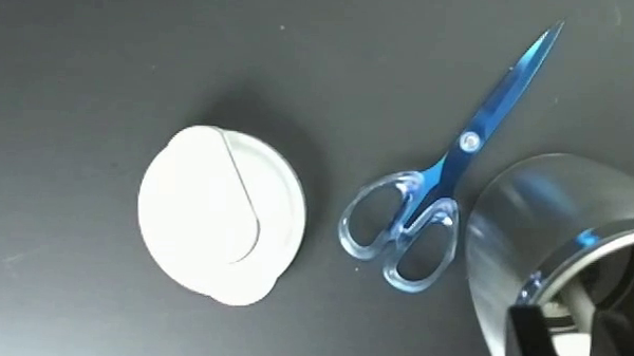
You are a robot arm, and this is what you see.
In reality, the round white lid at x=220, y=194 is 88 millimetres wide.
